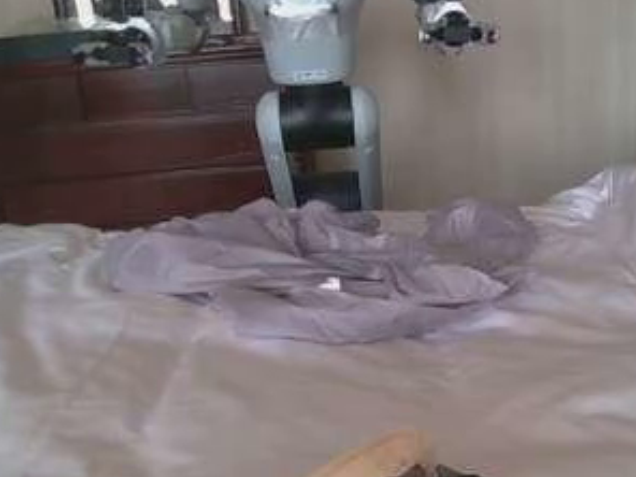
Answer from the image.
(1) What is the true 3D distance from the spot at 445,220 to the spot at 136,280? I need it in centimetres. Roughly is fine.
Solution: 44
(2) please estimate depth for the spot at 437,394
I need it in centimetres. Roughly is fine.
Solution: 77
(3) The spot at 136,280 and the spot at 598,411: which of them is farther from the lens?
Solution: spot at 136,280
